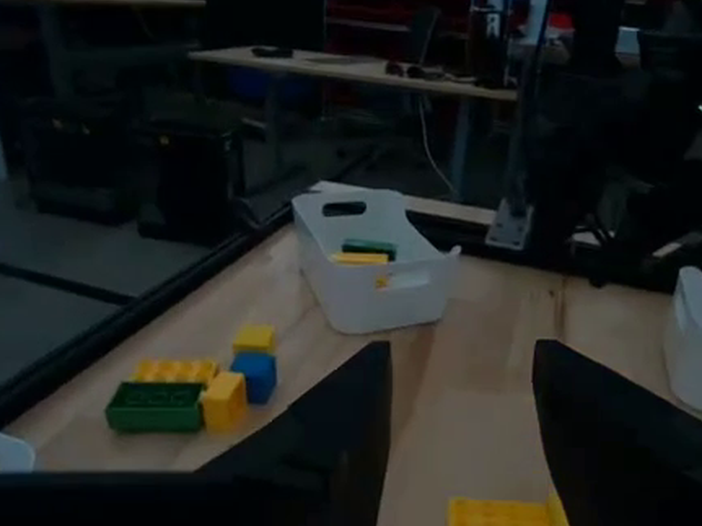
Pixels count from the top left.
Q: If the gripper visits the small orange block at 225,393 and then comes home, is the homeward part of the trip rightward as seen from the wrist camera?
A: yes
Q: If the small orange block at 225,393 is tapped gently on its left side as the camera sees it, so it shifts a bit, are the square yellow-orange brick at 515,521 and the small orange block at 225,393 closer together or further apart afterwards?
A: closer together
